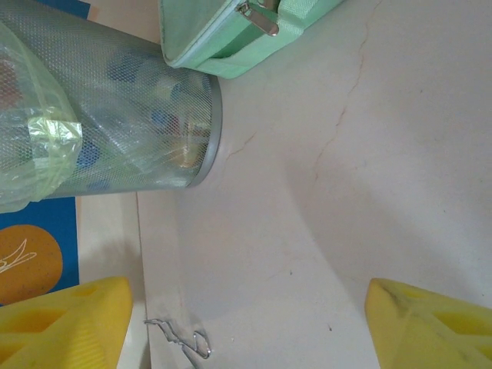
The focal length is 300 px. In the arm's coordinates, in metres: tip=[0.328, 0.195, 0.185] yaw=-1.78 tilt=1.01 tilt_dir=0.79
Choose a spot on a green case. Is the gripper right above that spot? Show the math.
Green case: pixel (219, 38)
Going straight down, the gripper lands at: (457, 239)
Gap right in the picture: about -0.173 m
Gap up in the picture: about 0.177 m
Picture right, in the arm's axes = (cos(yaw), sin(yaw)) = (cos(-1.78), sin(-1.78)) = (-0.208, -0.978)
Picture up, in the arm's axes = (-sin(yaw), cos(yaw)) = (0.978, -0.208)
Move = gap right * picture right + gap up * picture up = -0.173 * (-0.208, -0.978) + 0.177 * (0.978, -0.208) = (0.209, 0.132) m
Goal = tip + move = (0.328, 0.195) + (0.209, 0.132) = (0.537, 0.327) m
Distance to move = sqrt(0.209^2 + 0.132^2) = 0.247 m
Lined up (within 0.02 m)? 0.247 >= 0.02, so no
